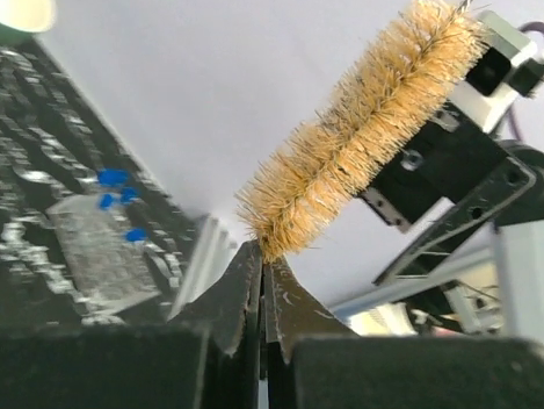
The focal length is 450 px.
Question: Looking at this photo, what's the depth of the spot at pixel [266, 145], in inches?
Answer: ~29.1 inches

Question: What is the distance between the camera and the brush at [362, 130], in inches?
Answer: ~4.6 inches

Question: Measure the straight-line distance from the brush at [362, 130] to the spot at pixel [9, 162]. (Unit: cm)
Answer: ~46.6 centimetres

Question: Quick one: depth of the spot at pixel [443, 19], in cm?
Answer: ~11.3 centimetres

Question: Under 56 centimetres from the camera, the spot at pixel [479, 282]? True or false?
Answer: false

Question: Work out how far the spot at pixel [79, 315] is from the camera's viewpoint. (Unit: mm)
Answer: ~468 millimetres

